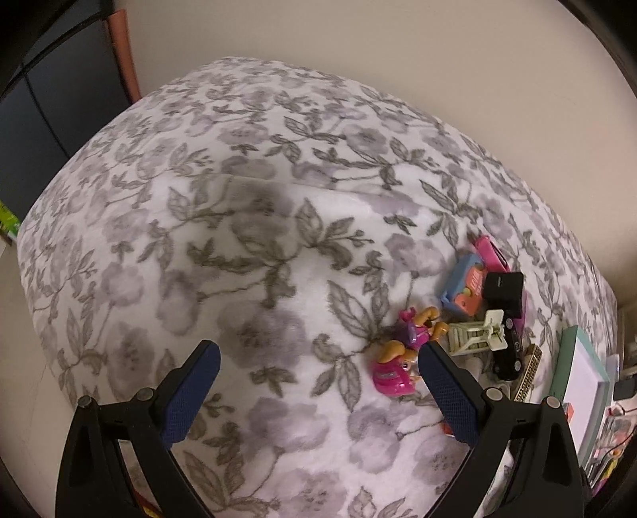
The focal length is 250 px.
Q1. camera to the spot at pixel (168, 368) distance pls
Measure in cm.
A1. 16.8 cm

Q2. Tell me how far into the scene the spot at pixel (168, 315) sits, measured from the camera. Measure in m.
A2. 0.186 m

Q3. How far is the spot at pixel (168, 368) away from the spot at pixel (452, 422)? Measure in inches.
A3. 8.0 in

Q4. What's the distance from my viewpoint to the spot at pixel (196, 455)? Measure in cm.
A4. 14.2 cm

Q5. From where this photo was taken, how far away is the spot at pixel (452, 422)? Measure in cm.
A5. 7.1 cm

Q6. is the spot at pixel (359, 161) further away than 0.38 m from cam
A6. no

